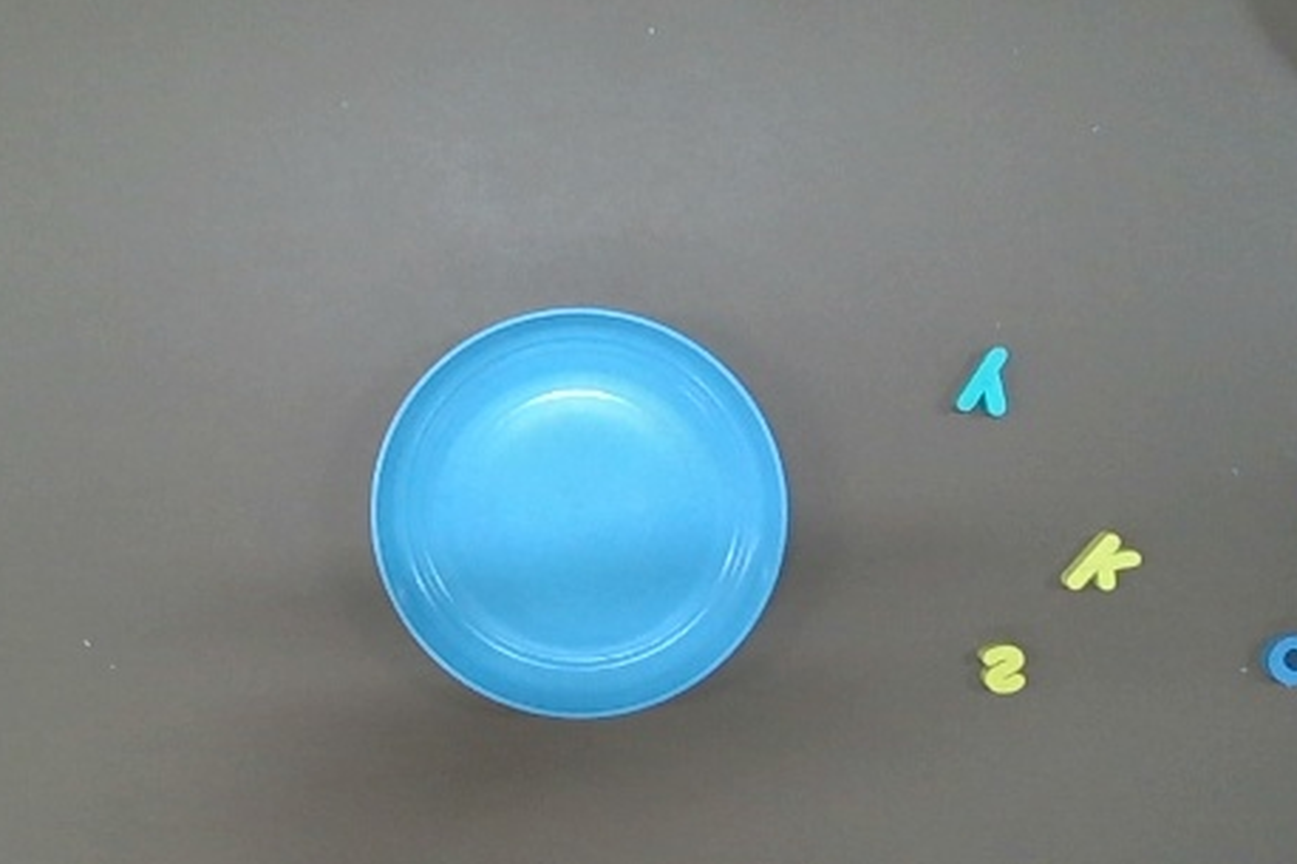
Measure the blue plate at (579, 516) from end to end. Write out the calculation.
Real span ~ 19.7 cm
Opposite edges: (372, 514), (785, 514)
Span in pixels = 785 - 372 = 413 px
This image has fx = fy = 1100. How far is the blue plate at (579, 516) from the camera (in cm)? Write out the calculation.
Depth = focal length * real span / span in pixels = 1100 * 19.7 / 413 = 52.5 cm
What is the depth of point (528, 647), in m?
0.550
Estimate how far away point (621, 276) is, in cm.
53.2
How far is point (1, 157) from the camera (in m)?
0.538
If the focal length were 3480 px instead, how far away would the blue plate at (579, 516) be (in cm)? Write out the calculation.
Depth = focal length * real span / span in pixels = 3480 * 19.7 / 413 = 166.0 cm
